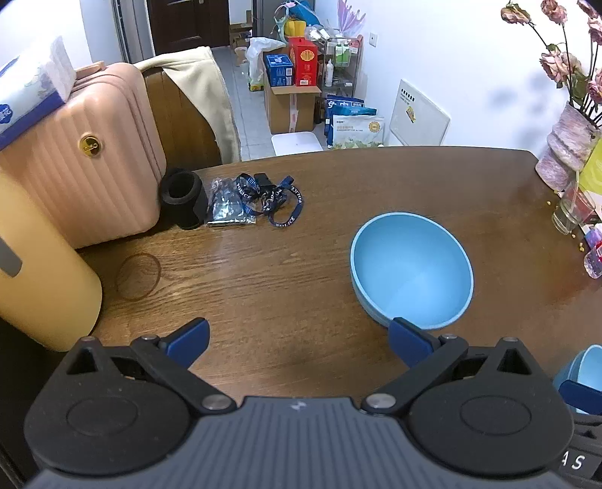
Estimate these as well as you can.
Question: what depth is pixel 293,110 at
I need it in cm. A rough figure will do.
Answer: Pixel 293,110 sits about 166 centimeters away.

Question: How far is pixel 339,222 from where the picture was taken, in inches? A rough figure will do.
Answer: Approximately 16 inches.

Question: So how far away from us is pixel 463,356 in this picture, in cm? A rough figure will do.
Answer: About 8 centimeters from the camera.

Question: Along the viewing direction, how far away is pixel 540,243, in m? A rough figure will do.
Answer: Its depth is about 0.40 meters.

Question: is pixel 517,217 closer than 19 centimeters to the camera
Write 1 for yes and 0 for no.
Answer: 0

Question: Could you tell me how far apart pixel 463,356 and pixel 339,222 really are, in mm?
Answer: Close to 332 millimeters.

